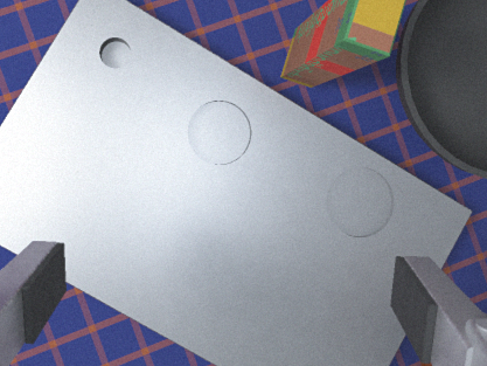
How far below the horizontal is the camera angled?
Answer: 80 degrees
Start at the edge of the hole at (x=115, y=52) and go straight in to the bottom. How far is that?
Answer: 0.009 metres
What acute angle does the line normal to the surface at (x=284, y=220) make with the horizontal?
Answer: 90 degrees
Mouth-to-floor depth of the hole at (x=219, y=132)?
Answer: 0.004 metres
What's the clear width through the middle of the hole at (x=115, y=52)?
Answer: 0.014 metres
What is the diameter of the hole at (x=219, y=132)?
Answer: 0.029 metres
